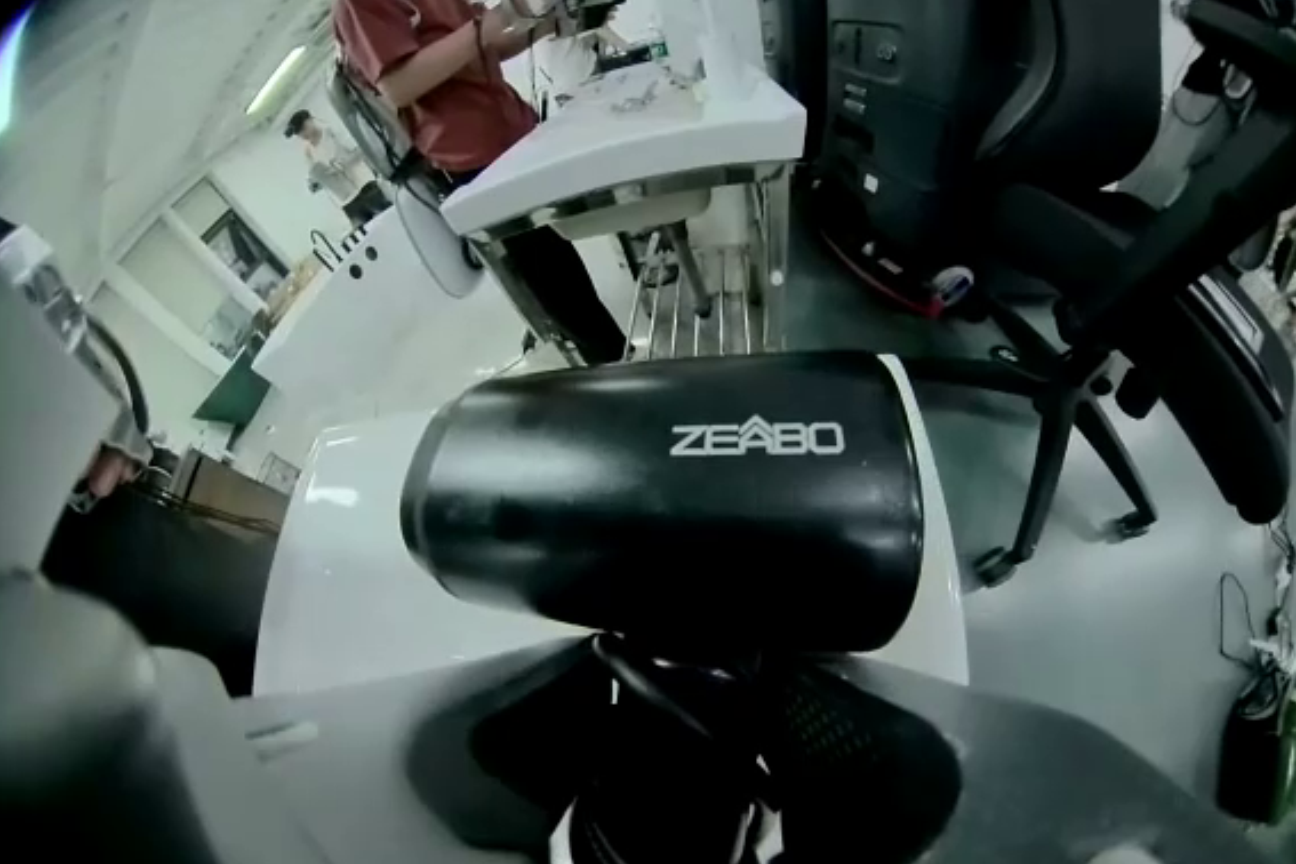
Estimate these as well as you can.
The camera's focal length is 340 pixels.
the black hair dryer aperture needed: 6.7 cm
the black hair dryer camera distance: 7.1 cm
